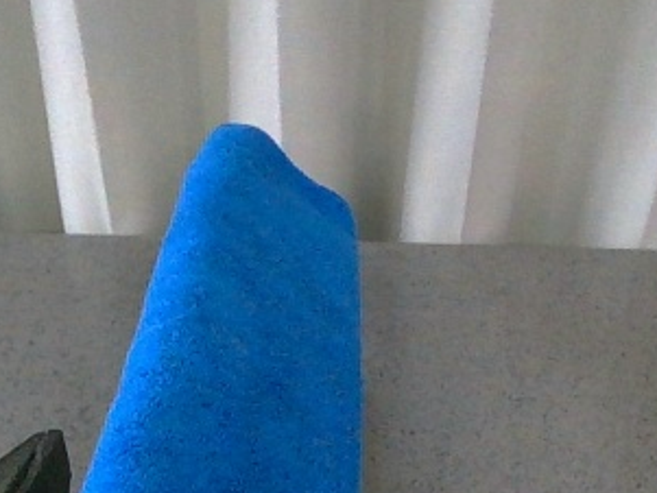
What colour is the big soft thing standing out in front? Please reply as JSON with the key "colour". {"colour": "blue"}
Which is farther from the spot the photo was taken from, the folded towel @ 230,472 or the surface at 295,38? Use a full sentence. Out of the folded towel @ 230,472 and the surface at 295,38, the one further from the camera is the surface at 295,38.
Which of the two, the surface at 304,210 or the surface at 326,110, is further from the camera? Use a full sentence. Between the surface at 304,210 and the surface at 326,110, the one lying at greater depth is the surface at 326,110.
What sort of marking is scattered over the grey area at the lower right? small dark speckles
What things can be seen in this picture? towel, curtain, flat surface, dark gripper tip
